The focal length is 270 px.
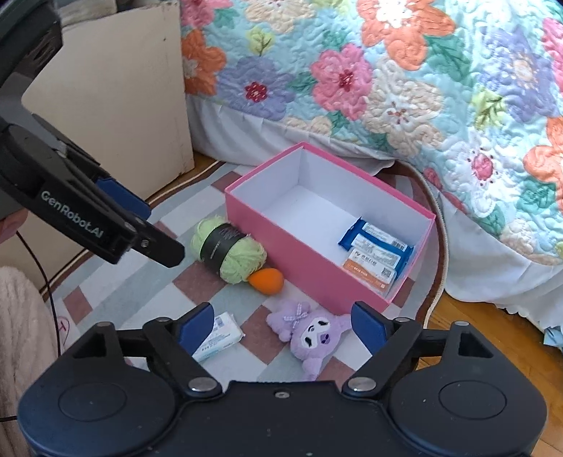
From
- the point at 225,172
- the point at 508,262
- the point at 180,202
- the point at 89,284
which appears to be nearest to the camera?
the point at 508,262

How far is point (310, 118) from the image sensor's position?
0.525 m

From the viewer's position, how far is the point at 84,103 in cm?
30.1

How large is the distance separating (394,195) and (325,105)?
0.230 m

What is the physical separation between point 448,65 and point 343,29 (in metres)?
0.222

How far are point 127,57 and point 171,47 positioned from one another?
0.292 ft

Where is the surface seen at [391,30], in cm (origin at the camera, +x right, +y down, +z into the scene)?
(16.0, -29.4, 29.1)

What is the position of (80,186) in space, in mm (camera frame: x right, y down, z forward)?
(-89, -20, 94)

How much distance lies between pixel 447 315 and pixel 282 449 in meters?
0.489

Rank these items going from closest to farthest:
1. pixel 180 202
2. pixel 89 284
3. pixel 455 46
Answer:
pixel 455 46, pixel 89 284, pixel 180 202

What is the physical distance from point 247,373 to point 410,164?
0.437 metres

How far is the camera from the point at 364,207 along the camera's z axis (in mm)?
494

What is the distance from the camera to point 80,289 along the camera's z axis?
1.216 ft

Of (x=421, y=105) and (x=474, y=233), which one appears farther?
(x=474, y=233)

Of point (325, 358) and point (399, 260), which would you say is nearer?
point (325, 358)

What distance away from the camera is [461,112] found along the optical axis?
302mm

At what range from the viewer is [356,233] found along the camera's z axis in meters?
0.477

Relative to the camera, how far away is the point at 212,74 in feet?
1.581

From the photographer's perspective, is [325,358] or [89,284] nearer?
[325,358]

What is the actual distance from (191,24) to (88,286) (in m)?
0.549

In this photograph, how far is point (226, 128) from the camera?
56.4cm

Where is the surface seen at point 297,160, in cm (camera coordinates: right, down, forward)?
(3.1, -13.6, 52.6)

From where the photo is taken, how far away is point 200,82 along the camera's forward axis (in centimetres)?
50.1
